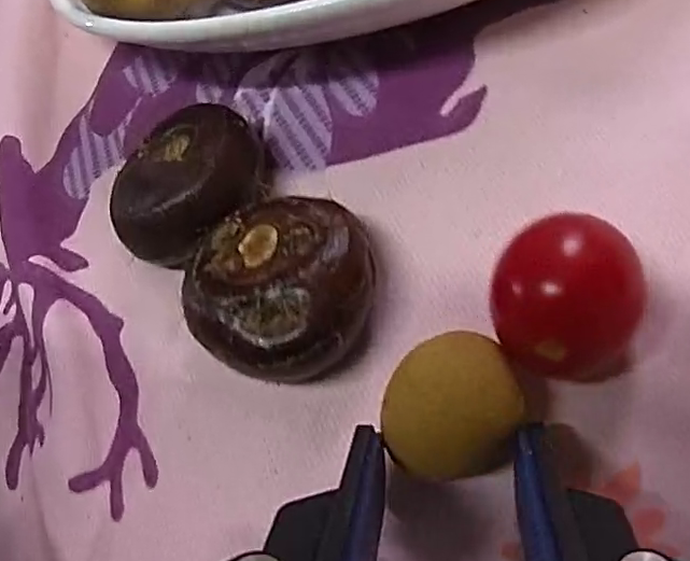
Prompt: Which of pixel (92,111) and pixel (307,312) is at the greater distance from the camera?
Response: Pixel (92,111) is deeper.

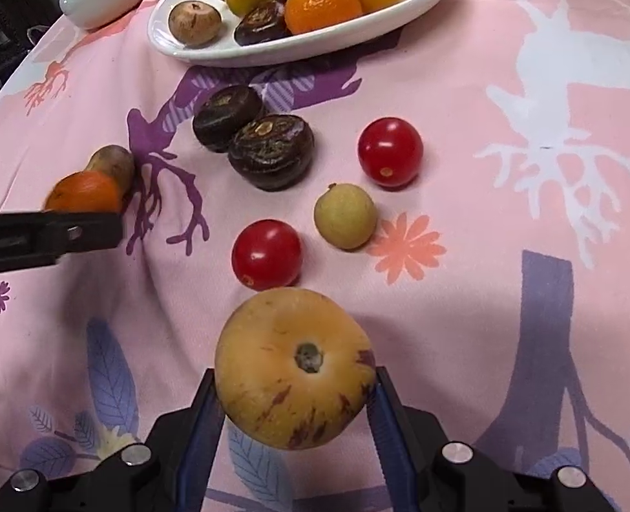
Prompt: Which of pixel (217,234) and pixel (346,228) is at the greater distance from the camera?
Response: Pixel (217,234) is deeper.

